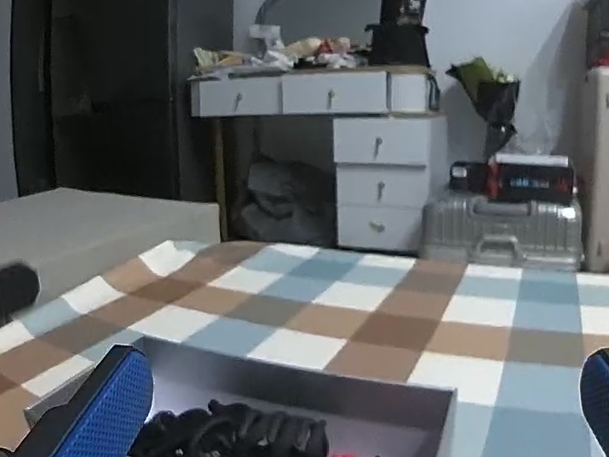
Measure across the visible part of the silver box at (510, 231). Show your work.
Actual size: about 46.1 cm
Edges: (423, 224), (581, 238)
Size in the image = sqrt((581 - 423)^2 + (238 - 224)^2) = 159 px
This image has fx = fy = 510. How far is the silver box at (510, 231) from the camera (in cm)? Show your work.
Distance = focal length * actual size / size in the image = 510 * 46.1 / 159 = 147.9 cm
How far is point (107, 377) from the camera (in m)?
0.09
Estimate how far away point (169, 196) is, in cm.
203.6
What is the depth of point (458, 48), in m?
2.06
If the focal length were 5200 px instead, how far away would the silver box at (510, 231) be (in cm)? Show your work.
Distance = focal length * actual size / size in the image = 5200 * 46.1 / 159 = 1507.7 cm
